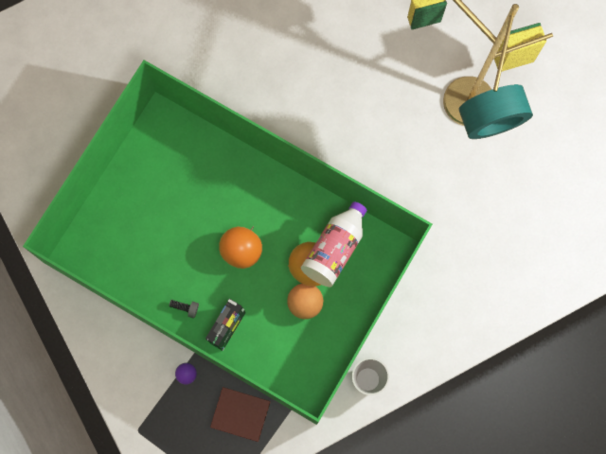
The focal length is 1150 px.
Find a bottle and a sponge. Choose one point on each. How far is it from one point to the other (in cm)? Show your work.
Bottle: at (334, 246), depth ~ 200.9 cm
Sponge: at (425, 12), depth ~ 194.3 cm
Difference in the image plane ~ 42.5 cm
Depth difference = 200.9 - 194.3 = 6.6 cm
Straight-line distance = sqrt(difference in the image plane**2 + depth difference**2) = sqrt(42.5**2 + 6.6**2) = 43.0 cm
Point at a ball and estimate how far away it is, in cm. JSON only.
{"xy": [186, 374], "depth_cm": 209.5}
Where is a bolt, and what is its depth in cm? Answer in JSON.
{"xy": [186, 307], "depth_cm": 213.5}
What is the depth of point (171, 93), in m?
2.176
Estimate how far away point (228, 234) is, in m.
2.116
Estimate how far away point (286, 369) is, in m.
2.135
